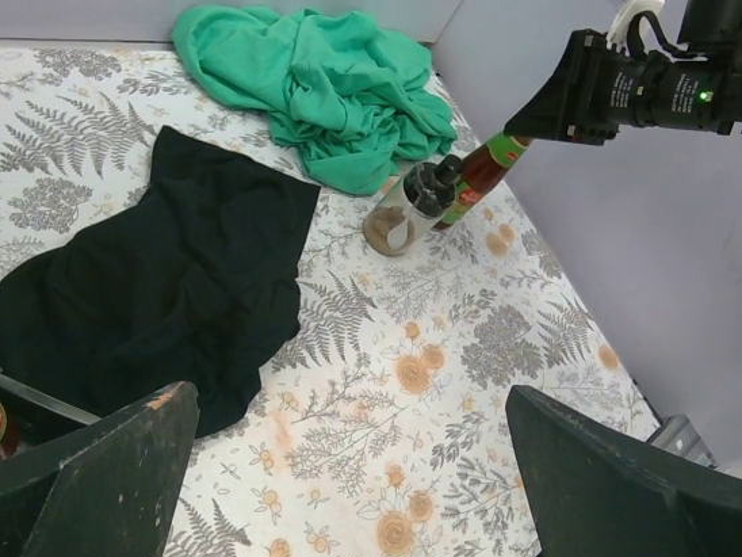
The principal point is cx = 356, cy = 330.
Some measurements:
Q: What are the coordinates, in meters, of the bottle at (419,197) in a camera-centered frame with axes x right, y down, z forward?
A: (0.067, -0.142, 0.567)
